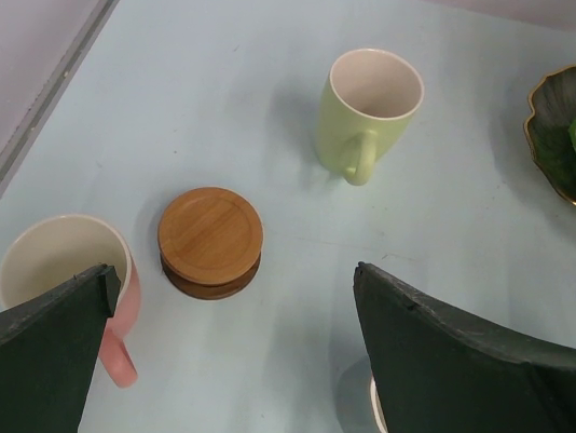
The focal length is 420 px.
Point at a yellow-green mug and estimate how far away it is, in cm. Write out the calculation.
Position in the image: (373, 93)
Edge pixels: (324, 165), (395, 55)
Apparent size = √((395 − 324)² + (165 − 55)²) = 131 px
Real size ≈ 11.6 cm
Distance = focal length × real size / apparent size = 420 × 11.6 / 131 = 37.2 cm
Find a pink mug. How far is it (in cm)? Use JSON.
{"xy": [58, 247], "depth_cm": 29.6}
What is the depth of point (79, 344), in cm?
12.2
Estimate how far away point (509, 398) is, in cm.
6.5
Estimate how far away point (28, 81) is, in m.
0.493
